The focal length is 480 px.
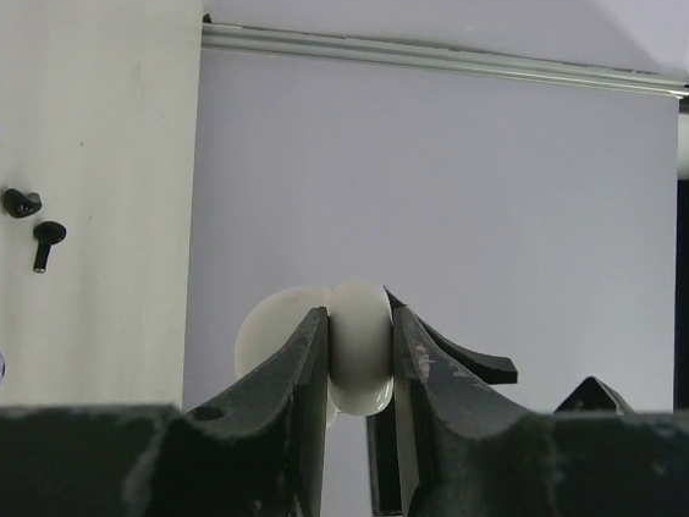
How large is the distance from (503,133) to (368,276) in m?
0.369

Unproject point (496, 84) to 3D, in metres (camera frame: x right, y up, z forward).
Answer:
(0.285, 0.325, 0.872)

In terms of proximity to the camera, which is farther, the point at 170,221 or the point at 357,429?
the point at 357,429

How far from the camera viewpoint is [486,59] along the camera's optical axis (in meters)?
0.853

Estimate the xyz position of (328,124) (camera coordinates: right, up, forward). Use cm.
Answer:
(-2.8, 23.7, 83.9)

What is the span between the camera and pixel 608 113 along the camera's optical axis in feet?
2.945

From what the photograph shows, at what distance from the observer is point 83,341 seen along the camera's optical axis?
0.379m

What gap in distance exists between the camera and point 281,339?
166 mm

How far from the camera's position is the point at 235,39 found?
2.669ft

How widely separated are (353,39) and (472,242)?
0.417 meters

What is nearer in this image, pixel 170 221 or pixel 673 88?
pixel 170 221

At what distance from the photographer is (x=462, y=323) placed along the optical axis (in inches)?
33.73

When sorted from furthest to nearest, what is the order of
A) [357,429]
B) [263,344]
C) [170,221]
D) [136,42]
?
[357,429] → [170,221] → [136,42] → [263,344]

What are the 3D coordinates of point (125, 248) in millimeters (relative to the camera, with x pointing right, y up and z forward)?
(-209, 9, 464)

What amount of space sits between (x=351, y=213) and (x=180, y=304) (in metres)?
0.320

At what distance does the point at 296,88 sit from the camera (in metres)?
0.836

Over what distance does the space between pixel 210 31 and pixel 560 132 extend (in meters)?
0.657

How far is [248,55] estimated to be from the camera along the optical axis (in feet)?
2.721

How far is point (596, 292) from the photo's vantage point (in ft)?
2.910

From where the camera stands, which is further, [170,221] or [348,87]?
[348,87]

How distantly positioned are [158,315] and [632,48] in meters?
0.898

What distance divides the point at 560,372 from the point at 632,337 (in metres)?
0.165

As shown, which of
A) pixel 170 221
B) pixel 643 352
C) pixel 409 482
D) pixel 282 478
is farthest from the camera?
pixel 643 352
